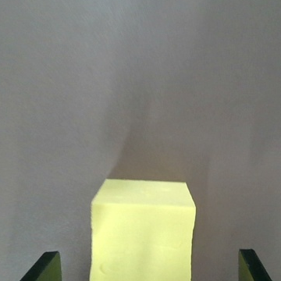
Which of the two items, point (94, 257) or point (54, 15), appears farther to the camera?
point (54, 15)

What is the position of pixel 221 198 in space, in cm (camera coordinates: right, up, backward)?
(6.4, -4.6, -23.5)

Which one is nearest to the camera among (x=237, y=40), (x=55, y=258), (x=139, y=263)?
(x=55, y=258)

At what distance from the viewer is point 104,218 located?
17.7 cm

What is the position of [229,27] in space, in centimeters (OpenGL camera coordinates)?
(6.6, 8.4, -22.1)

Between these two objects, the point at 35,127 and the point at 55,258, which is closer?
the point at 55,258

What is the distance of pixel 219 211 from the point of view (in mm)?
236

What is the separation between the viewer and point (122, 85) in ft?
0.750

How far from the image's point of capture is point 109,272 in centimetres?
17.9

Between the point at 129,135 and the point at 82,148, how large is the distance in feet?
0.120

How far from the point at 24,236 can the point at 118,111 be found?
11.9cm

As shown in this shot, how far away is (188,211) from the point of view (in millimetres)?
174

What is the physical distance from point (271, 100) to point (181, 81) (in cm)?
7.1

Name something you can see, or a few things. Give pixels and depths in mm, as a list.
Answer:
- yellow block [142,240]: 177 mm

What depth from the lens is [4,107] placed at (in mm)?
232

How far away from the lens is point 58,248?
237 millimetres

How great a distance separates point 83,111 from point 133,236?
0.336 feet

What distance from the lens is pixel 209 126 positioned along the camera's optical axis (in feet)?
0.752
